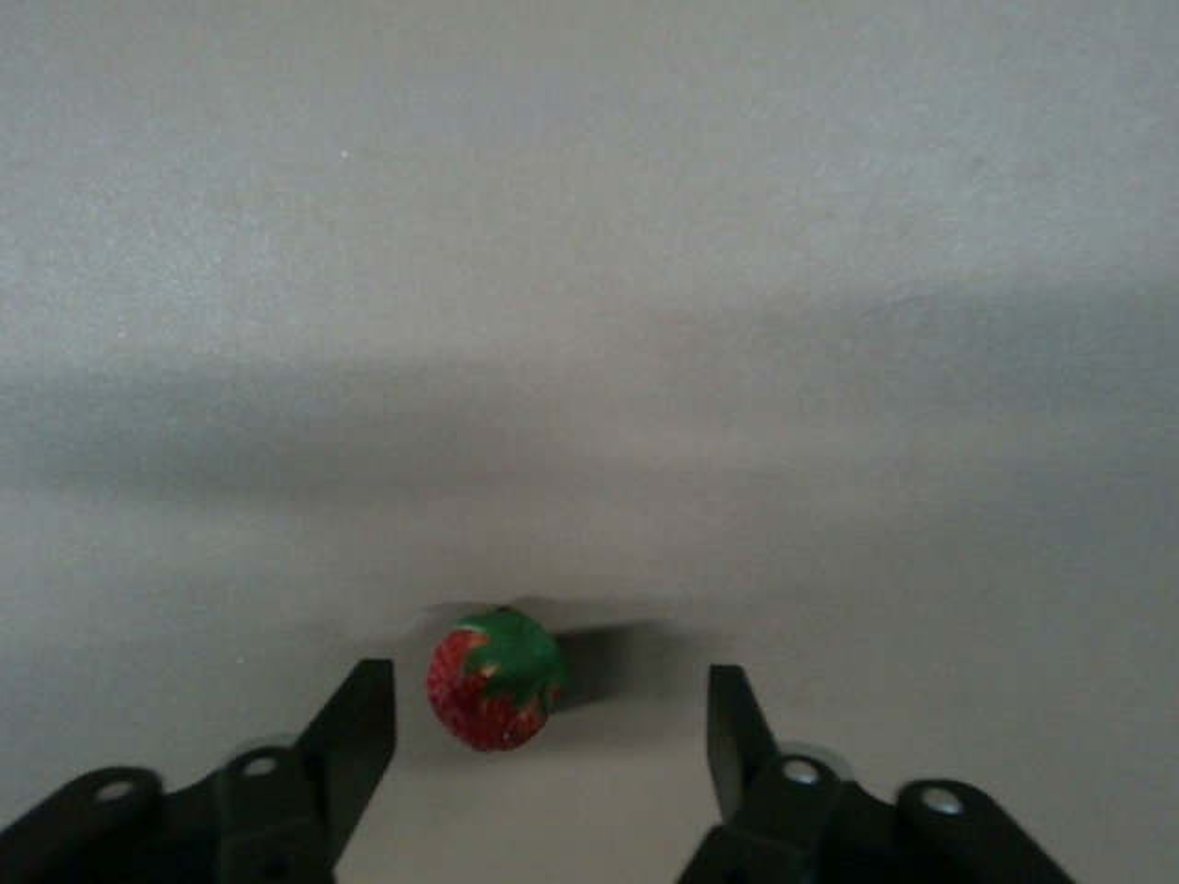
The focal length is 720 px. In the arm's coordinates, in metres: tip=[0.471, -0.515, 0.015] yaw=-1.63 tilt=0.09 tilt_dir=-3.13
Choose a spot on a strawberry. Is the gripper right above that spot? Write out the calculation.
Strawberry: pixel (498, 676)
Where the gripper would land: (550, 719)
Offset right in the image ≈ -0.012 m
Offset up in the image ≈ 0.013 m
Image right, in the arm's axes = (cos(yaw), sin(yaw)) = (cos(-1.63), sin(-1.63)) = (-0.059, -0.998)
Image up, in the arm's axes = (-sin(yaw), cos(yaw)) = (0.998, -0.059)
Move = offset right · image right + offset up · image up = -0.012 · (-0.059, -0.998) + 0.013 · (0.998, -0.059) = (0.014, 0.011) m
New position = tip + move = (0.471, -0.515) + (0.014, 0.011) = (0.485, -0.504) m
Length of the move = √(0.014² + 0.011²) = 0.018 m
Lined up (within 0.02 m)? 0.018 < 0.02, so yes
